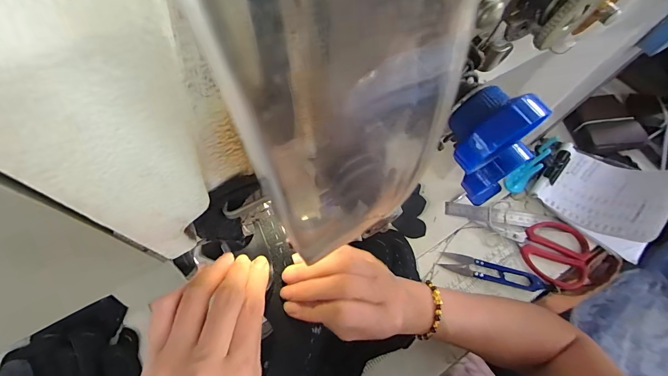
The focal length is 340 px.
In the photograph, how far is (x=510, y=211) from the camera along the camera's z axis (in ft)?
1.607

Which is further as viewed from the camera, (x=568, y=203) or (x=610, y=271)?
(x=610, y=271)

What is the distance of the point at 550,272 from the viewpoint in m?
0.437

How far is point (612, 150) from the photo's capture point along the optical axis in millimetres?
527

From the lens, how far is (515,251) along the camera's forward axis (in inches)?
17.94

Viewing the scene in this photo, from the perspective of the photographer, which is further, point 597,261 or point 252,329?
point 597,261

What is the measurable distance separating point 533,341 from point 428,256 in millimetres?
145

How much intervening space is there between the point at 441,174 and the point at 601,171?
0.748 feet

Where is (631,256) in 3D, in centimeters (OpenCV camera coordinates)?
(38.8, 8.9, 44.9)

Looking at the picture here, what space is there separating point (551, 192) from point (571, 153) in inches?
3.09

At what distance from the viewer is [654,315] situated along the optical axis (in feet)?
2.040

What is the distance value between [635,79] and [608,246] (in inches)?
18.23

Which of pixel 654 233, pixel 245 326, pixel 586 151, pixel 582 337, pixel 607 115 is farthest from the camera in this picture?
pixel 607 115

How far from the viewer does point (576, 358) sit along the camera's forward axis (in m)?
0.357

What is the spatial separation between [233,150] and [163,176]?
0.074 ft

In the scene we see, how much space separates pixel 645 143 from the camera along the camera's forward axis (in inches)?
21.28

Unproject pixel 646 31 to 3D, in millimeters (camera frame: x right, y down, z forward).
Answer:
(230, -115, 254)

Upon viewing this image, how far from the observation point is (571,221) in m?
0.469

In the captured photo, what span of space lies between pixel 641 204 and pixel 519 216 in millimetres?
137

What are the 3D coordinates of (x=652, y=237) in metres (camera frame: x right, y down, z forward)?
(0.375, 0.059, 0.405)

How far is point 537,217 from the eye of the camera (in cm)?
48.9

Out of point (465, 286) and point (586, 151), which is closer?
point (465, 286)

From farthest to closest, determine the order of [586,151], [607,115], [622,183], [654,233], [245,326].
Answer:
[607,115], [586,151], [622,183], [654,233], [245,326]
